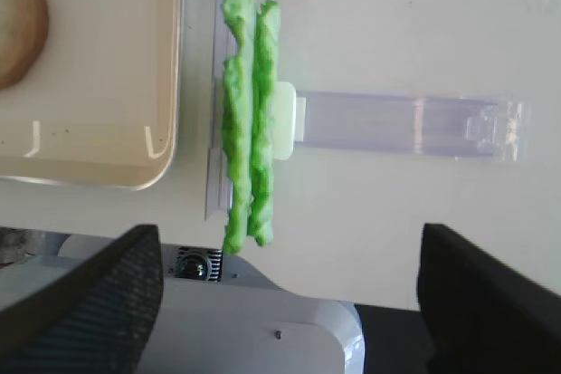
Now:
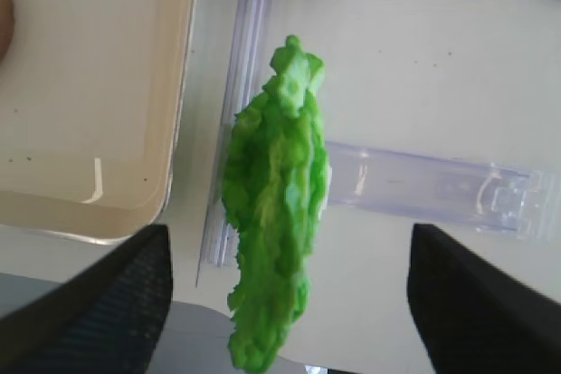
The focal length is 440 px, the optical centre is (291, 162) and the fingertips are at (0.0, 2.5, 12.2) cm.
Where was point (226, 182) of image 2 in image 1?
[224, 132]
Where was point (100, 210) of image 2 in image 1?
[124, 168]
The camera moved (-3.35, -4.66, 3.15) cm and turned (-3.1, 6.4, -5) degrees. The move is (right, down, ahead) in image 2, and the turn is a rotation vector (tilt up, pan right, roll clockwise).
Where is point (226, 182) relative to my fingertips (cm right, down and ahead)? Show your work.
Same point in image 1: (224, 132)
Lens distortion: small
Corrected for the turn = (224, 132) rotated by (3.1, -6.4, 5) degrees = (176, 99)
Disparity in y = 99 - 182 = -83 px
Pixels from centre = 99 - 162 = -63 px
Depth = (focal length * move down - pixels from centre * move ahead) / disparity = (440 * (-4.66) - (-63) * 3.15) / (-83) = (-2050.4 - (-198.45)) / (-83) = -1851.95 / (-83) = 22.3 cm
Right of the camera = (x - centre x) * depth / focal length = (226 - 291) * 22.3 / 440 = -3.3 cm
Down from the camera = (y - centre y) * depth / focal length = (182 - 162) * 22.3 / 440 = 1.0 cm
Offset = (right, down, depth) - fingertips = (-3.3, 1.0, 22.3) - (0.0, 2.5, 12.2) = (-3.3, -1.5, 10.1) cm
Would closing now pinch that exact spot? no
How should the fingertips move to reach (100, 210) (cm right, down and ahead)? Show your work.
Same point in image 1: (124, 168)
Lens distortion: small
Corrected for the turn = (124, 168) rotated by (3.1, -6.4, 5) degrees = (66, 126)
Disparity in y = 126 - 210 = -84 px
Pixels from centre = 126 - 162 = -36 px
Depth = (focal length * move down - pixels from centre * move ahead) / disparity = (440 * (-4.66) - (-36) * 3.15) / (-84) = (-2050.4 - (-113.4)) / (-84) = -1937 / (-84) = 23.1 cm
Right of the camera = (x - centre x) * depth / focal length = (100 - 291) * 23.1 / 440 = -10.0 cm
Down from the camera = (y - centre y) * depth / focal length = (210 - 162) * 23.1 / 440 = 2.5 cm
Offset = (right, down, depth) - fingertips = (-10.0, 2.5, 23.1) - (0.0, 2.5, 12.2) = (-10.0, 0.0, 10.9) cm
Would closing now pinch that exact spot? no
